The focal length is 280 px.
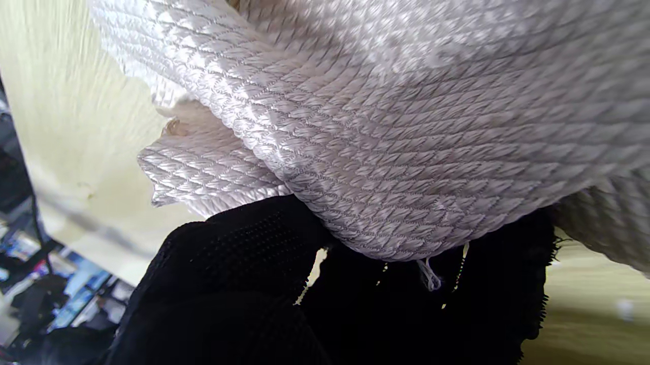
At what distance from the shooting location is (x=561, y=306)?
0.410ft

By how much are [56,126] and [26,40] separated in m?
0.078

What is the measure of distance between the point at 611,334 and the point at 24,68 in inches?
13.15

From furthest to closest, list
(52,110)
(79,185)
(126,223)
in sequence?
1. (126,223)
2. (79,185)
3. (52,110)

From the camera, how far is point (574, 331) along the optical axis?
13.6cm

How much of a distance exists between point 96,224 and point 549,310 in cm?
48.4

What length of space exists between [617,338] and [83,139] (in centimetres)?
32.9

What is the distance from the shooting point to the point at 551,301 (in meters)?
0.125

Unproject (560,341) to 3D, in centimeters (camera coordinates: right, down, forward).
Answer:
(13.2, 8.3, 14.7)

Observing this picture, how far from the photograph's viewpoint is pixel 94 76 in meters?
0.134

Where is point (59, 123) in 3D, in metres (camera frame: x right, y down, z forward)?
(-0.177, -0.044, 0.189)

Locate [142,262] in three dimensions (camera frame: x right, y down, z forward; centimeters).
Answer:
(-27.9, 12.1, 44.5)

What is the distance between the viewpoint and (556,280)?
4.48 inches

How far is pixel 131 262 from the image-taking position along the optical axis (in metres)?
0.482

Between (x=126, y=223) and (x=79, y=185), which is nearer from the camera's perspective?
(x=79, y=185)

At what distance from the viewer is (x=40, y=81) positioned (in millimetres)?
159

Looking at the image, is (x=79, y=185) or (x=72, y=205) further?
(x=72, y=205)

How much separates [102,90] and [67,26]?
3.1 cm

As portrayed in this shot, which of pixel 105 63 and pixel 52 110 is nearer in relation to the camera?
pixel 105 63

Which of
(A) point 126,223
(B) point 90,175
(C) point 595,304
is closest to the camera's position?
(C) point 595,304

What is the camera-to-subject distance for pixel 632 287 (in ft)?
0.331

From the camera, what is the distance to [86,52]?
12.4cm

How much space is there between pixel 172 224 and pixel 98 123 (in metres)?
0.112
